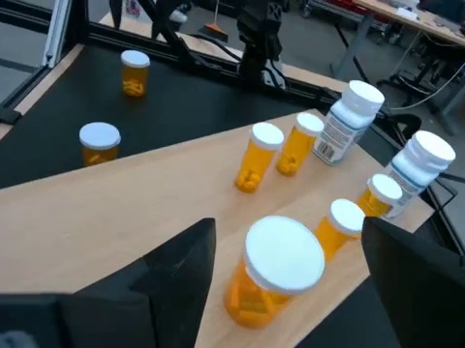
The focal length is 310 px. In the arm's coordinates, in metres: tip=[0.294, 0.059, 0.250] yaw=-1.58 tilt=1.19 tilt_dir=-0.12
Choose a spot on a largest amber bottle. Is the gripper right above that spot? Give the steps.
Largest amber bottle: pixel (274, 268)
Going straight down, the gripper lands at: (222, 341)
Error right in the picture ≈ 0.013 m
Error up in the picture ≈ 0.015 m
Picture right, in the arm's axes = (cos(yaw), sin(yaw)) = (cos(-1.58), sin(-1.58)) = (-0.009, -1.000)
Picture up, in the arm's axes = (-sin(yaw), cos(yaw)) = (1.000, -0.009)
Move = error right × picture right + error up × picture up = 0.013 × (-0.009, -1.000) + 0.015 × (1.000, -0.009) = (0.015, -0.013) m
Goal = tip + move = (0.294, 0.059) + (0.015, -0.013) = (0.309, 0.046) m
Distance to move = √(0.015² + (-0.013)²) = 0.01985 m
Lined up (within 0.02 m)? 0.01985 < 0.02, so yes
